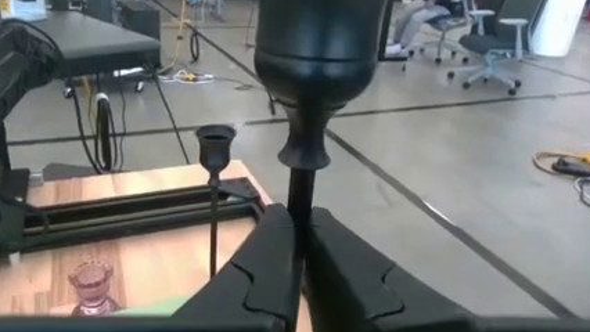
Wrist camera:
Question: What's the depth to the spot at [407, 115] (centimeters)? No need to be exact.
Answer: Around 358 cm.

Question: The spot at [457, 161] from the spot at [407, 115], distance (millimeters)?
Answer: Around 752 mm.

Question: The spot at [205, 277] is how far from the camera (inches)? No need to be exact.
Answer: Somewhere near 21 in.

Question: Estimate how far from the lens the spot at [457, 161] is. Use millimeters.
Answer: Somewhere near 2940 mm.

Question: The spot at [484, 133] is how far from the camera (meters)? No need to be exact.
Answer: It's about 3.39 m away.

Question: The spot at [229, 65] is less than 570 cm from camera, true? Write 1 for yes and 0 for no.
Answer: 1

